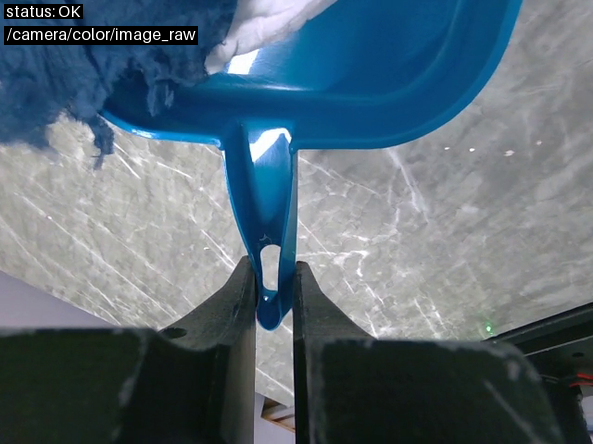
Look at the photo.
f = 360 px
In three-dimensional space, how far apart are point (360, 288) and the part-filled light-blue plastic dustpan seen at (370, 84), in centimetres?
about 16.3cm
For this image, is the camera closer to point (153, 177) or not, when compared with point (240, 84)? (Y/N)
N
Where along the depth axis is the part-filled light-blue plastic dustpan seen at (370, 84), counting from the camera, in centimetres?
about 10.3cm
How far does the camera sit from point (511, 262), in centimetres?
about 19.9cm
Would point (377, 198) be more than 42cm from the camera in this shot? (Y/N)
N
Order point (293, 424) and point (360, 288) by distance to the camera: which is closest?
point (360, 288)
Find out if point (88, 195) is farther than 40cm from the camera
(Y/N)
N
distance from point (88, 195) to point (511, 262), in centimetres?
about 26.0cm
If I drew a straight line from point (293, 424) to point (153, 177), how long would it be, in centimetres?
about 37.6cm
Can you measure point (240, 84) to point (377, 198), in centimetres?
about 10.2cm
